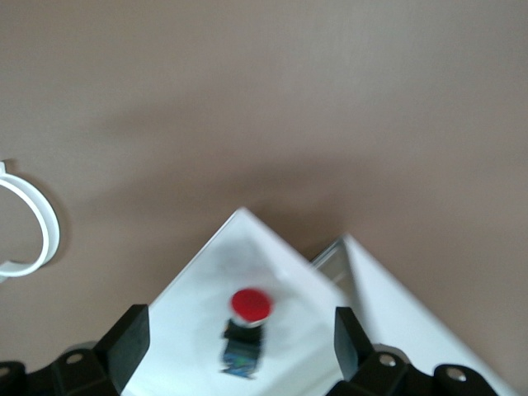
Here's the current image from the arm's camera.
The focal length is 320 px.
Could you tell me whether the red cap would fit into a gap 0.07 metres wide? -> yes
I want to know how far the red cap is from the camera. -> 0.292 metres
